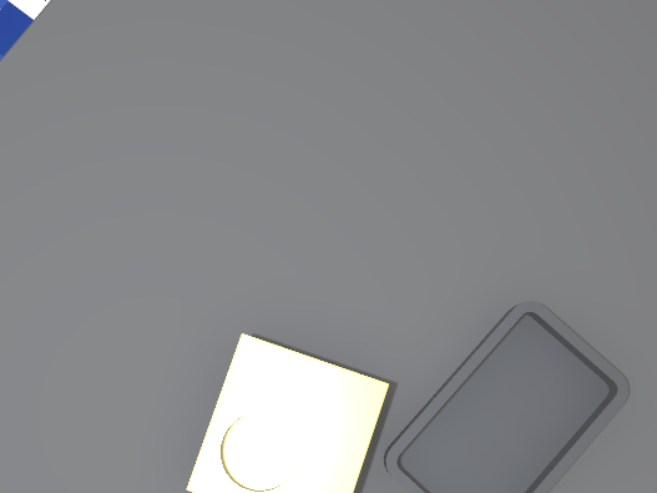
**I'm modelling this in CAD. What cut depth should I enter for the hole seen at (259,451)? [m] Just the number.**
0.009

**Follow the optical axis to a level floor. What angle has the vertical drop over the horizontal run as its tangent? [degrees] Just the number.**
80

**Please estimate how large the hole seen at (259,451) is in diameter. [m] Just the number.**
0.041

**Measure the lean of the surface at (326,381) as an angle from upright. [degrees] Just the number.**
90

